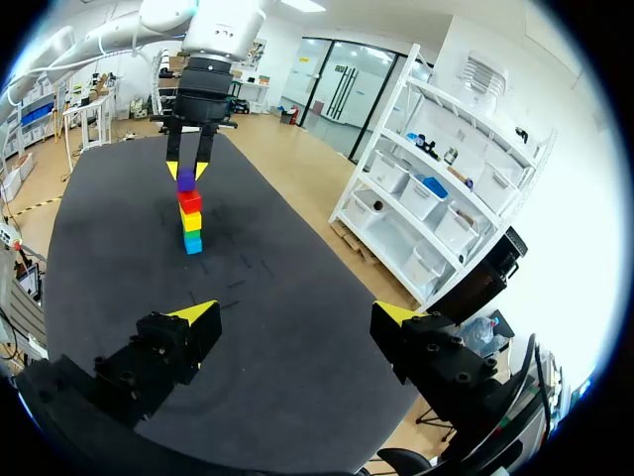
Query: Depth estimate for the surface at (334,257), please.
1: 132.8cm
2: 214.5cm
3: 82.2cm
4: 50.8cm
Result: 4
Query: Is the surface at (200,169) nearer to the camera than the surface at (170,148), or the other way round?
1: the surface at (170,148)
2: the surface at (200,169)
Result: 1
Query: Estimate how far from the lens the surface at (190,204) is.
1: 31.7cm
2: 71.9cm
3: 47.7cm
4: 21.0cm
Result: 1
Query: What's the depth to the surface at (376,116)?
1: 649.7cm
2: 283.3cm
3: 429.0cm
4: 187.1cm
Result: 2
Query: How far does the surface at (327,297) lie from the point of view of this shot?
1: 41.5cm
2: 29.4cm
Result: 1
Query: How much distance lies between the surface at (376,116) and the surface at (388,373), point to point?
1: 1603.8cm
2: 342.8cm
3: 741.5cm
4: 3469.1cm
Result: 2
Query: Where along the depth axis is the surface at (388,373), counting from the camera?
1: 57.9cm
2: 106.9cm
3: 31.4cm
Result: 3
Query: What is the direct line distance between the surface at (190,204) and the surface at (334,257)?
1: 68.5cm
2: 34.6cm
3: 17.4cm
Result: 2
